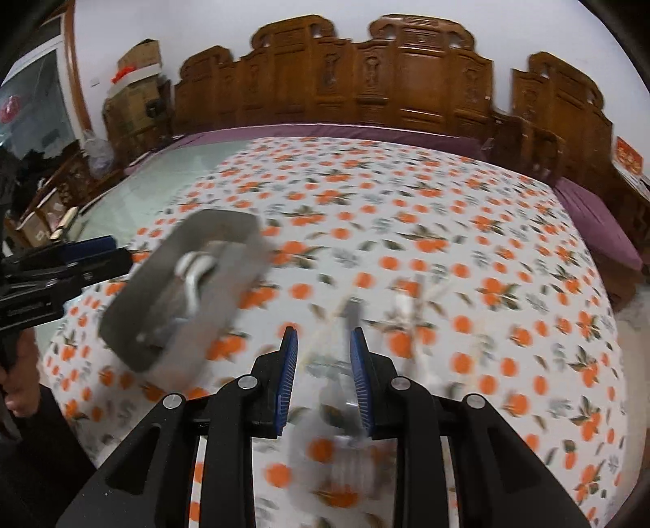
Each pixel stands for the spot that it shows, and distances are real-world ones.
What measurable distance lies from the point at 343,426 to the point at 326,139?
648mm

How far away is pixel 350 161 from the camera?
19.05 inches

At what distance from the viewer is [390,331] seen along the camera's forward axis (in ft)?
0.73

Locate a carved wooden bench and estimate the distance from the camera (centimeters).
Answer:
(365, 81), 95.5 centimeters

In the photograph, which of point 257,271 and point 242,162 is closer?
point 257,271

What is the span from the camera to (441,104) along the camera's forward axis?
87.7 cm

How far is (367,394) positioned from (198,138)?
5.696ft

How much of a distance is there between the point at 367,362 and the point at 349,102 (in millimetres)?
1314

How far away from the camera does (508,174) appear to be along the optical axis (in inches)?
17.68

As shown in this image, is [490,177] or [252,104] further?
[252,104]

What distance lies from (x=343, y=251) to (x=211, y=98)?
67.22 inches

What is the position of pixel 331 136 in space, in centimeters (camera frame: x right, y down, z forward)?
(3.4, -59.2, 95.8)

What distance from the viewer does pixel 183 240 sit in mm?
293

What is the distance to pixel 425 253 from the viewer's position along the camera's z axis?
11.32 inches

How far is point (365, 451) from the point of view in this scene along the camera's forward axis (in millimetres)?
153

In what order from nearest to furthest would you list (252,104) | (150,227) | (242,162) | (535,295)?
(535,295) < (150,227) < (242,162) < (252,104)

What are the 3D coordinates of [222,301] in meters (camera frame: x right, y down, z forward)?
(-0.096, 0.025, 0.223)

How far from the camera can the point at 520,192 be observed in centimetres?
39.2
